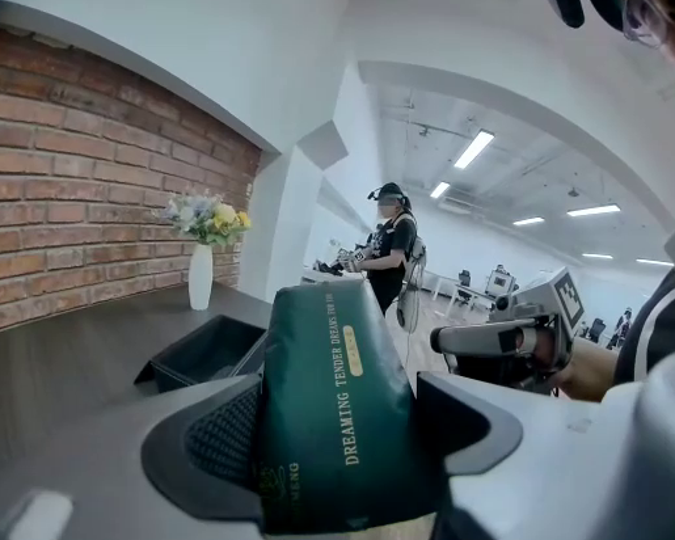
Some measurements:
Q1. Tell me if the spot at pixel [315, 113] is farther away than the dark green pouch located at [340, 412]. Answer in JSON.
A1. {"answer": true}

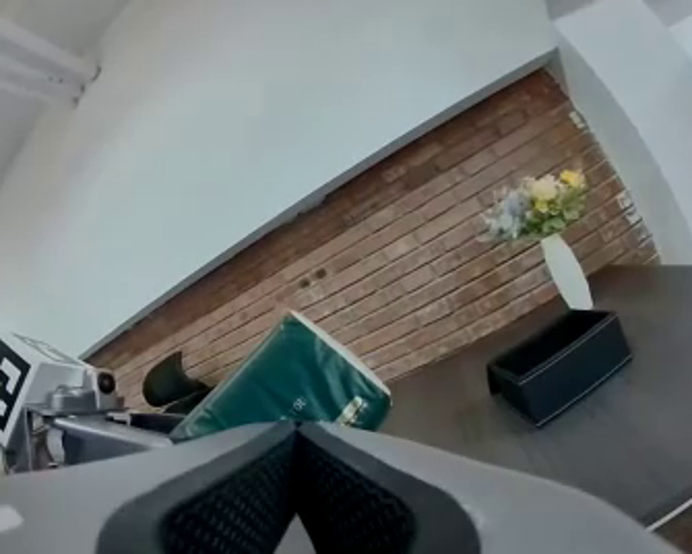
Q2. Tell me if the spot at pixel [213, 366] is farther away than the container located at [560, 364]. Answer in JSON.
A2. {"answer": true}

